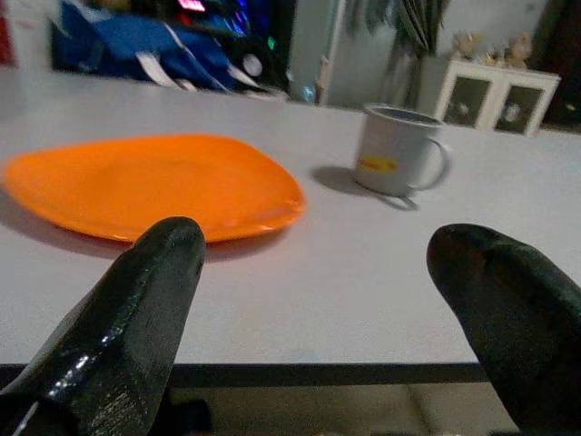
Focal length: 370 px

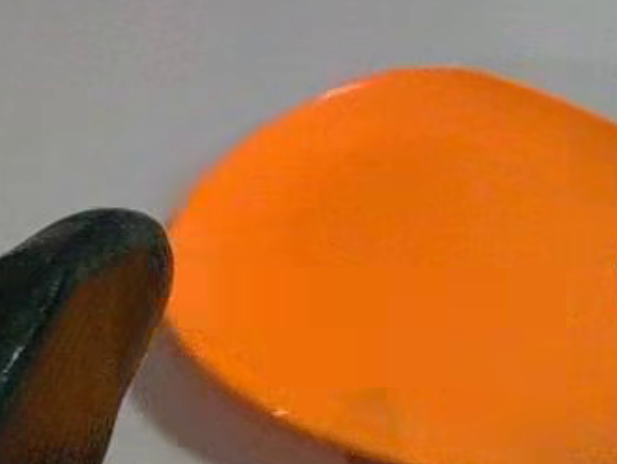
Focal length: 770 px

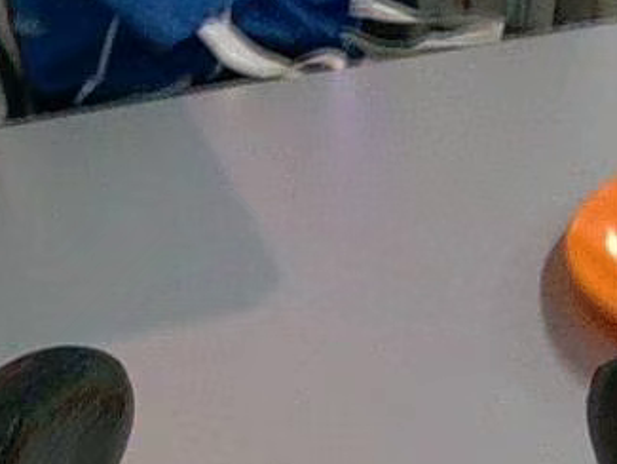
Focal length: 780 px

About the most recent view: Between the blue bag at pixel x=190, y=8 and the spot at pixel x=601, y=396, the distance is 79 centimeters.
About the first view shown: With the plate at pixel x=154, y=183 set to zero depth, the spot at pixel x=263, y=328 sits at -13 centimeters.
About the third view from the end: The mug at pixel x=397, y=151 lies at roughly 37 centimeters from the camera.
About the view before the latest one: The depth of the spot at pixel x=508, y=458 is 20 centimeters.
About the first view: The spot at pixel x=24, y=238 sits 22 centimeters from the camera.
